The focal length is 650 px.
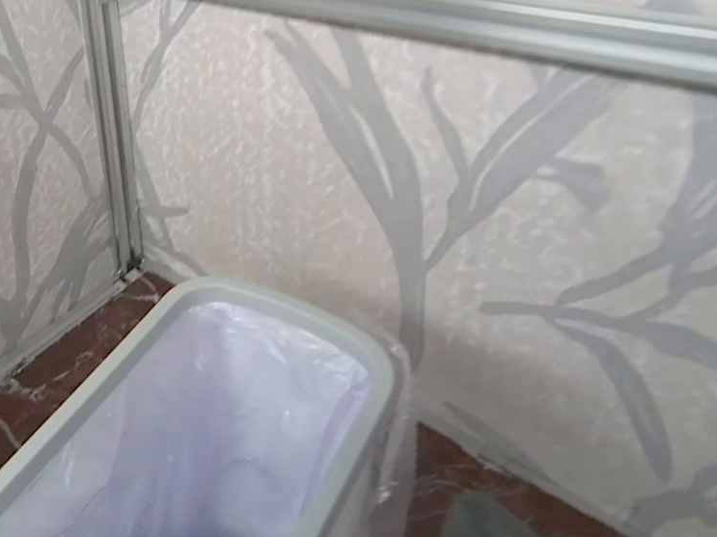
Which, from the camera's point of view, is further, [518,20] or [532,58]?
[532,58]

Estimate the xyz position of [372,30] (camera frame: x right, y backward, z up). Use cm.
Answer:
(1.3, -58.2, 19.2)

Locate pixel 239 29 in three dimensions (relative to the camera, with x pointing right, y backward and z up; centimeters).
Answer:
(-11.2, -63.9, 22.3)

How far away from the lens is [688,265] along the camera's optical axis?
57.6 cm

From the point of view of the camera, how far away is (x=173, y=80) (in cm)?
71.8

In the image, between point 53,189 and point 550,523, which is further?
point 53,189

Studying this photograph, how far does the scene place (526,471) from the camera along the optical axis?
711 millimetres

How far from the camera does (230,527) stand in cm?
50.9

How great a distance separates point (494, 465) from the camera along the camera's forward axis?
2.326 ft

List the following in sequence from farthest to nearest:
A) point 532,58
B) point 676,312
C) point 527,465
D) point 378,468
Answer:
1. point 527,465
2. point 676,312
3. point 532,58
4. point 378,468

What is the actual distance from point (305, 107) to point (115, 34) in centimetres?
25.9

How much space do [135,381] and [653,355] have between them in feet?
1.36

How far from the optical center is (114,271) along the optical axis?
0.90 meters

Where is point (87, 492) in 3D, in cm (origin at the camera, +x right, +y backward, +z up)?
(-14.5, -35.1, -11.6)

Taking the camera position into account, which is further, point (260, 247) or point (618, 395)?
point (260, 247)

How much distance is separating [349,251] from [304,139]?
11.9 cm

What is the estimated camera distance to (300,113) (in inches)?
26.06

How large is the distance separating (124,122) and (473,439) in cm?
49.4

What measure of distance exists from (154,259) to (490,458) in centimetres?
44.5

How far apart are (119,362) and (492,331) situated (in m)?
0.40

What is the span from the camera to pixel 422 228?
0.67m

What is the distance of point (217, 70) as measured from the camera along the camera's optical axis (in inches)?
26.70

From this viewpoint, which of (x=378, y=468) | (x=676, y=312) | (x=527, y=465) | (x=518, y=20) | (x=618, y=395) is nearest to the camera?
(x=378, y=468)
